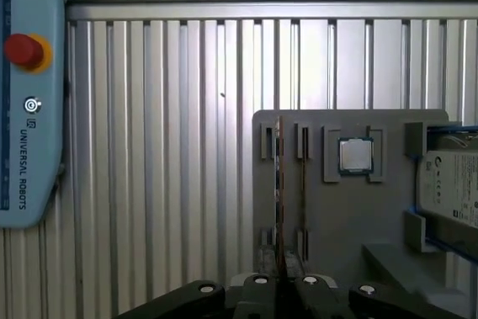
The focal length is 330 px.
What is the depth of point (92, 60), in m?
0.354
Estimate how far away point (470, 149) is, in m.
0.260
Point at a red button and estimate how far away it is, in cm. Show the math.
Pixel: (23, 51)
Opposite edges: (19, 65), (28, 36)
Size in the image = √((28 - 19)² + (65 - 36)²) = 30 px
True size ≈ 2.8 cm
Depth = focal length · true size / size in the image = 330 · 2.8 / 30 = 30.8 cm
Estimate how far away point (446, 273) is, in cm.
35.7
